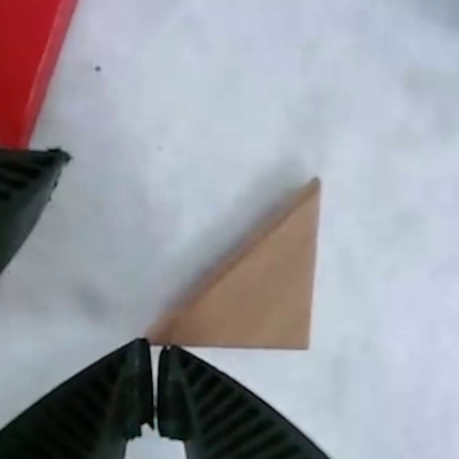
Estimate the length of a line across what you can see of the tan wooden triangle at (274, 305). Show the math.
True size ≈ 2.7 cm
Edge pixels: (228, 254), (309, 343)
Size in pixels = √((309 − 228)² + (343 − 254)²) = 120 px
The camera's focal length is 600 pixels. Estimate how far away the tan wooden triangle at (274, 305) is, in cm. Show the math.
Distance = focal length × true size / size in pixels = 600 × 2.7 / 120 = 13.5 cm
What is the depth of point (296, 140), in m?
0.133
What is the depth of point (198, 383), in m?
0.119
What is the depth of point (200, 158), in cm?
13.5
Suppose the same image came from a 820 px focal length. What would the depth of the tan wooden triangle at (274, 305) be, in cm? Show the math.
Distance = focal length × true size / size in pixels = 820 × 2.7 / 120 = 18.4 cm
